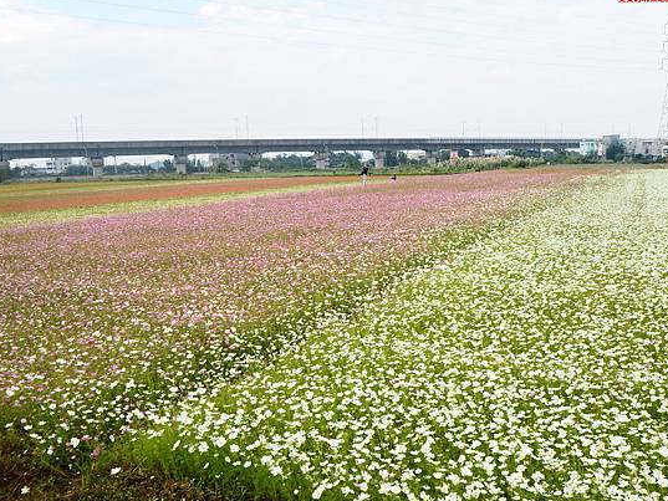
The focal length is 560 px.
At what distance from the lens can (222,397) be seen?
8.24 m

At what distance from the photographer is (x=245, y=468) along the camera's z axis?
637 cm

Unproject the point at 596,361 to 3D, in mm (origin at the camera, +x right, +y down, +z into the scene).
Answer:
(4206, 1776, 9004)

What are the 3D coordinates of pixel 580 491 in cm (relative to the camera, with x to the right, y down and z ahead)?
(245, 240, 558)

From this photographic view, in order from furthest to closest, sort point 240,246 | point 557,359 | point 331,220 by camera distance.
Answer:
point 331,220
point 240,246
point 557,359

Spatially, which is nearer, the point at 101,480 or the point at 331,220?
the point at 101,480

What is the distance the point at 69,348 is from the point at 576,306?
33.9 ft

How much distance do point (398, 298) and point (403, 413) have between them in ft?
19.8

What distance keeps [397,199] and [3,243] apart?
25266 millimetres

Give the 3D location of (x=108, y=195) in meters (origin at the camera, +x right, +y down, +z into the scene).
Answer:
(-24.08, -5.85, 59.03)

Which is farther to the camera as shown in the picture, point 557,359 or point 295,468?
point 557,359

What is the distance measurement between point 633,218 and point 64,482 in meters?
26.3

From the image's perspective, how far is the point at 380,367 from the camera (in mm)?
9070

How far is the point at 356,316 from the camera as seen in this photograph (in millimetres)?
12279

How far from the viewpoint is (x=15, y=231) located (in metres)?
29.7

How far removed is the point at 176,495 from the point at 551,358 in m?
6.21

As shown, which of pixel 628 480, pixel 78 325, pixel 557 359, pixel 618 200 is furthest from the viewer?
pixel 618 200

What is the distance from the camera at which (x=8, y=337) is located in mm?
11279

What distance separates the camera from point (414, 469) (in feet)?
20.3

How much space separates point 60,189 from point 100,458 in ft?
258

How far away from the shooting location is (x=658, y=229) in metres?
22.2

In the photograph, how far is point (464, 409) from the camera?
24.5ft
